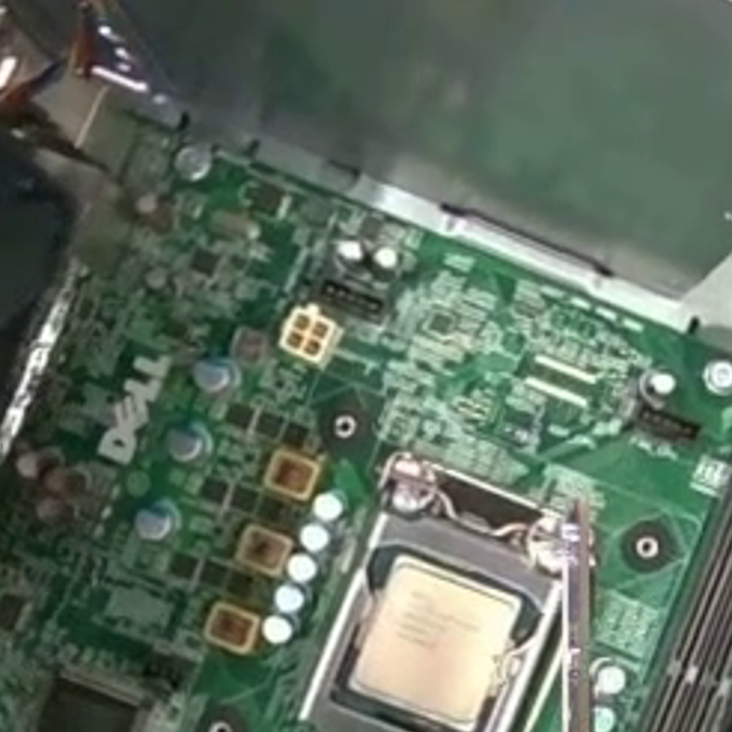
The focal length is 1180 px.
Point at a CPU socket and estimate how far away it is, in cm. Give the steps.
Position in the image: (438, 647)
Endpoints: (343, 597), (543, 667)
Size in pixels = sqrt((543 - 343)^2 + (667 - 597)^2) = 212 px
True size ≈ 4.8 cm
Distance = focal length * true size / size in pixels = 1180 * 4.8 / 212 = 26.7 cm
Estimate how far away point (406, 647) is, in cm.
26.6
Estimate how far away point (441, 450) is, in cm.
27.3
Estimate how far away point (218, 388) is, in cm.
26.4
